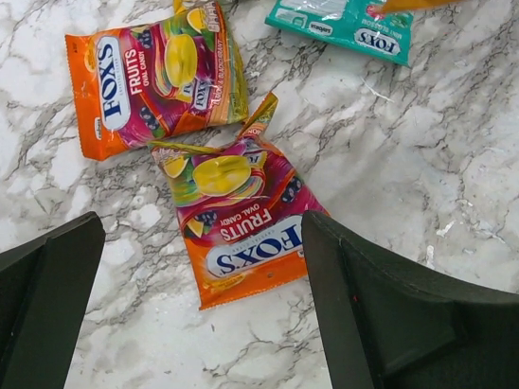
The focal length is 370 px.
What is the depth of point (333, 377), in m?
0.113
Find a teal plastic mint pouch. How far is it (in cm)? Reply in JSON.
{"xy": [331, 3], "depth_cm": 33.7}
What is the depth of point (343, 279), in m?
0.102
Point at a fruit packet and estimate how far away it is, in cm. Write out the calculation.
Pixel: (164, 79)
Endpoints: (74, 100), (242, 61)
Apparent size = sqrt((242 - 74)^2 + (100 - 61)^2) = 172 px
Real size ≈ 16.6 cm
Distance from the camera = focal length * real size / apparent size = 370 * 16.6 / 172 = 35.7 cm
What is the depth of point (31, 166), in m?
0.375
